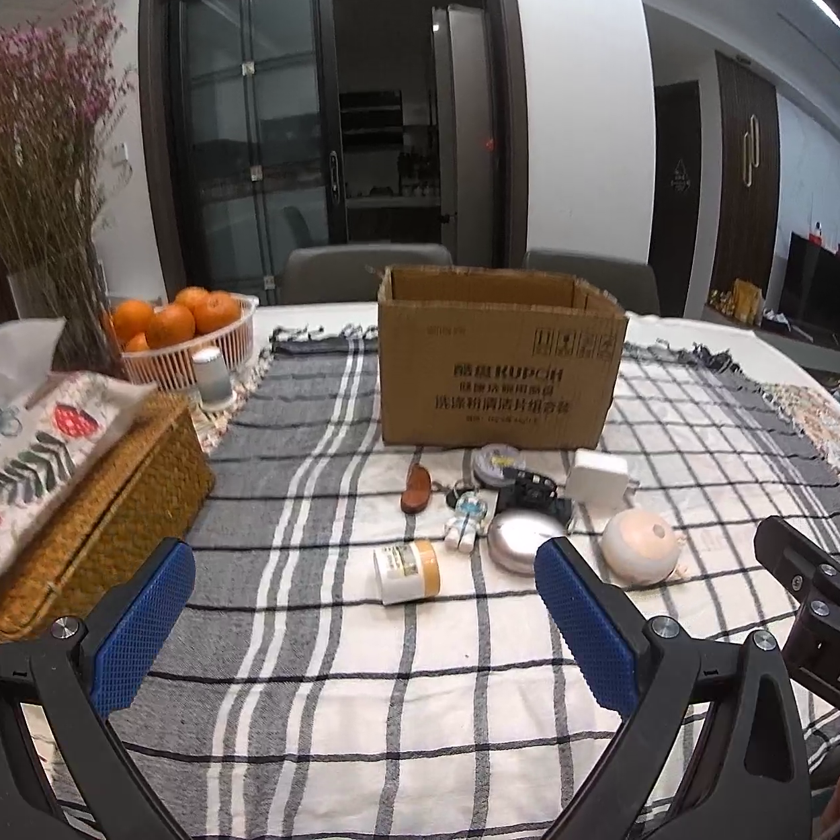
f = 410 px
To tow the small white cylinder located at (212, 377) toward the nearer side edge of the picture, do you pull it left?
yes

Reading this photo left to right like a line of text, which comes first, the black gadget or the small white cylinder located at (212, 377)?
the small white cylinder

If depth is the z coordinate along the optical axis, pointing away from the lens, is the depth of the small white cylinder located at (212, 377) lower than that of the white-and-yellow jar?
no

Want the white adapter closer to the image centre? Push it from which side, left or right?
right

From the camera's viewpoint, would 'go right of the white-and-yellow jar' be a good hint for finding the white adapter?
yes

